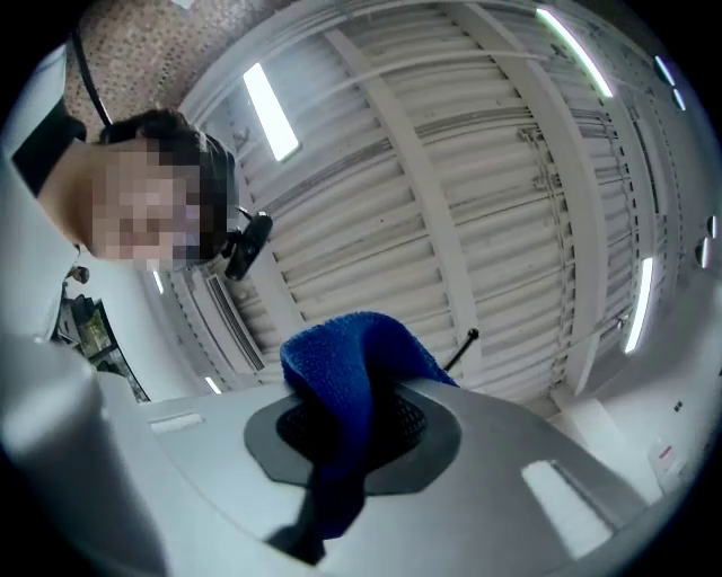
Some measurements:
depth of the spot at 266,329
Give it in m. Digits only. 2.19
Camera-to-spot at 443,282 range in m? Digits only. 1.53
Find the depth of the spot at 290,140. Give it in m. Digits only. 0.89
